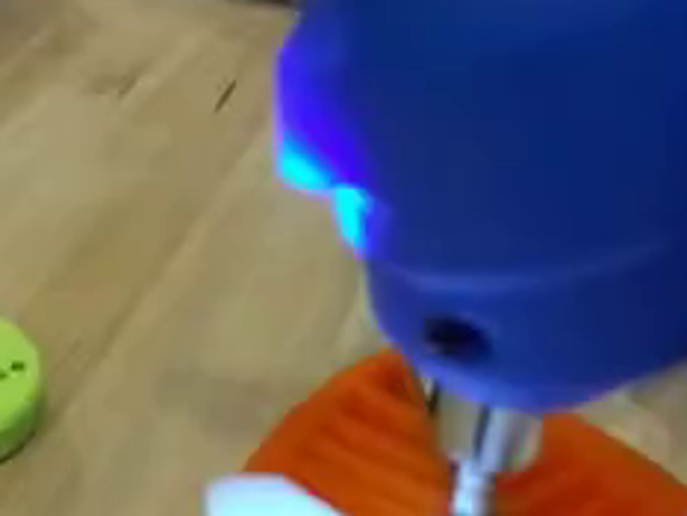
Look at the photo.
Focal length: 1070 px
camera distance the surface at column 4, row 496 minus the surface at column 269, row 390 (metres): -0.077
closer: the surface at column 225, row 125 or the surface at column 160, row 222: surface at column 160, row 222
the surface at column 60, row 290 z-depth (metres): 0.490
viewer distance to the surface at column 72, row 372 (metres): 0.440
